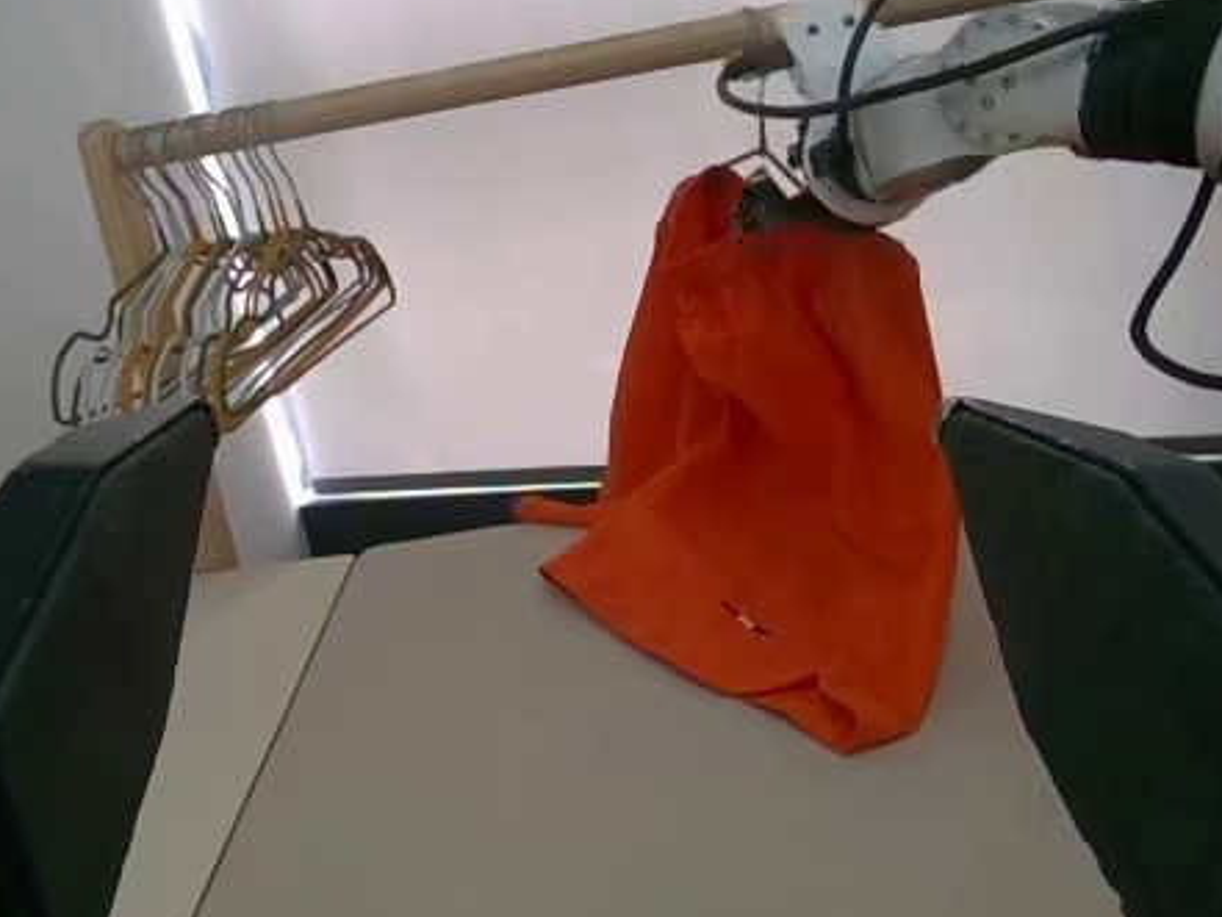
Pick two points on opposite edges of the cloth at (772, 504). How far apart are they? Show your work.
Real size ≈ 24.3 cm
Edges: (688, 674), (901, 248)
Size in the image = √((901 - 688)² + (674 - 248)²) = 476 px
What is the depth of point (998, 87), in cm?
43.4
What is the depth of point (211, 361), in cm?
69.7
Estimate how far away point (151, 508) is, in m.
0.086
